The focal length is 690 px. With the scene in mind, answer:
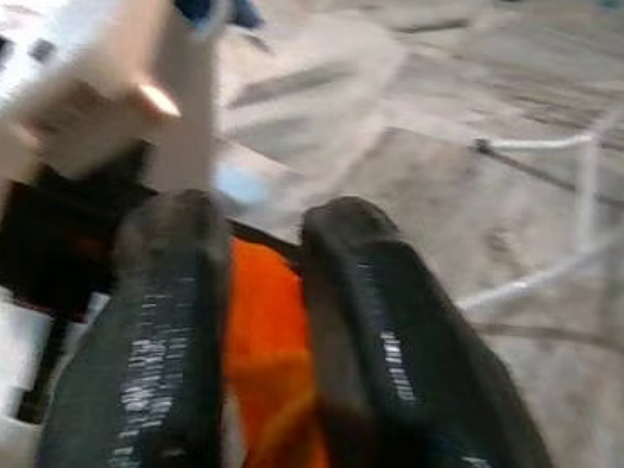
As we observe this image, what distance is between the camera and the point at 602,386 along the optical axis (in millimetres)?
1028

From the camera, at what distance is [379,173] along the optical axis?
1348 millimetres

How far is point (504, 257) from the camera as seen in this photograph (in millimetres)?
1197

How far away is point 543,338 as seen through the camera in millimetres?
1081

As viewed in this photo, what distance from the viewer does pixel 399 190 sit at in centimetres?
131.3

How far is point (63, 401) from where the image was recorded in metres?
0.061

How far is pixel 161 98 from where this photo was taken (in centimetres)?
16.0

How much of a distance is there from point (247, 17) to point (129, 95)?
688mm

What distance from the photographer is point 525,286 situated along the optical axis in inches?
41.02

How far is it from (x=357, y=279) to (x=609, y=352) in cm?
109.9

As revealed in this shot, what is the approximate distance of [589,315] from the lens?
1.115 m

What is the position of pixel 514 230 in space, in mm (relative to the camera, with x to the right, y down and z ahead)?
(352, -7, 1245)

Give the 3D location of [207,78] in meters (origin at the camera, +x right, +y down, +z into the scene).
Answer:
(-0.114, -0.168, 0.732)

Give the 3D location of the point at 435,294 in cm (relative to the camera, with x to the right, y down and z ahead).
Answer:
(1.3, 0.6, 7.3)
